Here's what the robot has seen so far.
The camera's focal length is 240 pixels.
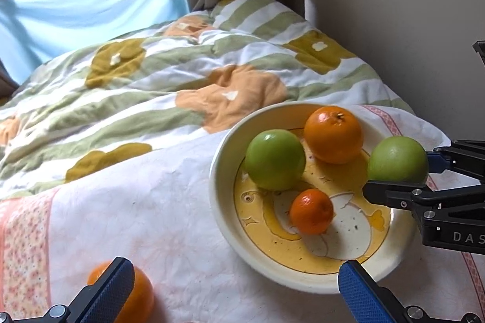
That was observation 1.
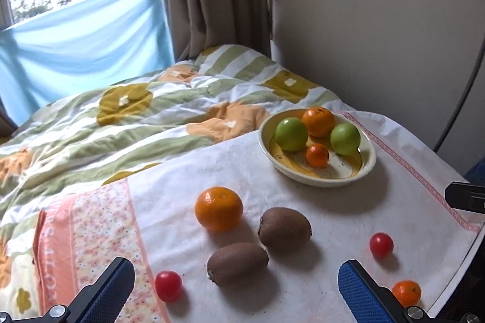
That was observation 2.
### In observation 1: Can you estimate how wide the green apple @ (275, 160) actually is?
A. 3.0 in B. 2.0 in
B.

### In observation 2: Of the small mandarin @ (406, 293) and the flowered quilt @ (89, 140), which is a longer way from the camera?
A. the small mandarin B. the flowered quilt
B.

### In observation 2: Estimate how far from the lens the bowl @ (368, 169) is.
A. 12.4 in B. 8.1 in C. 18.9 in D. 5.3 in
A.

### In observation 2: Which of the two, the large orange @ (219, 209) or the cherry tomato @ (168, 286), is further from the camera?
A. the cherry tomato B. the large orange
B.

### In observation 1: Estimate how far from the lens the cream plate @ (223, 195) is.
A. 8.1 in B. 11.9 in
A.

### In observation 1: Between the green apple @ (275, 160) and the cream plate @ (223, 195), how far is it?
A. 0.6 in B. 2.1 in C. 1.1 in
B.

